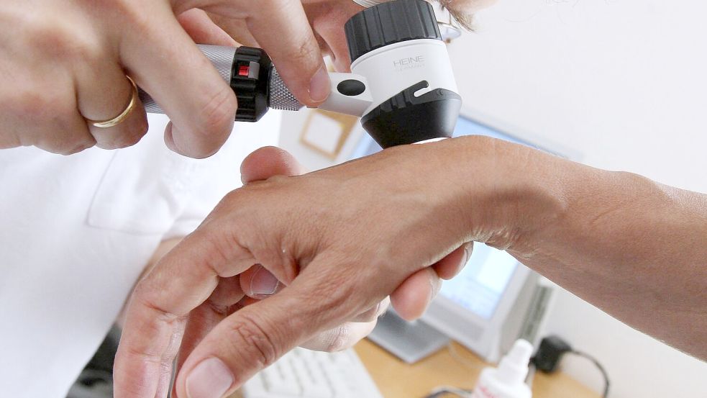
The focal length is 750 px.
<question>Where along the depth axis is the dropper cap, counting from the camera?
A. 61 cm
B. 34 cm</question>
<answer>A</answer>
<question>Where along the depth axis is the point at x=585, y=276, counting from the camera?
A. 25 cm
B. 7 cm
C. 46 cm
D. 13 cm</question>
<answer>C</answer>
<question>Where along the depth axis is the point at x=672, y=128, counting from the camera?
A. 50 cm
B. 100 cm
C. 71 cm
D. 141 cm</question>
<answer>C</answer>
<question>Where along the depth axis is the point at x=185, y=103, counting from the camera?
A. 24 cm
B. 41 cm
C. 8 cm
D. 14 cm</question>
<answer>B</answer>
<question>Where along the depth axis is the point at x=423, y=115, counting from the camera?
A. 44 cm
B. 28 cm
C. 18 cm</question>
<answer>A</answer>
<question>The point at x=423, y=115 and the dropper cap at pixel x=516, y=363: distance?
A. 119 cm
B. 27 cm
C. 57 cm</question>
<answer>B</answer>
